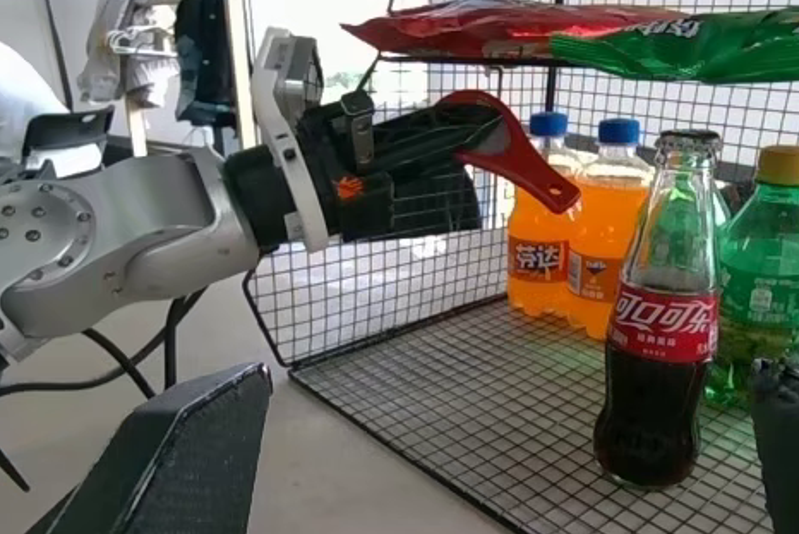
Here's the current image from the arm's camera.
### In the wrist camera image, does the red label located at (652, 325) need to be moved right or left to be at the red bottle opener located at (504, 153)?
Left.

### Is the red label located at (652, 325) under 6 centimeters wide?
Yes.

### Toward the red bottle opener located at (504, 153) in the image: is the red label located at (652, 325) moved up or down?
Up.

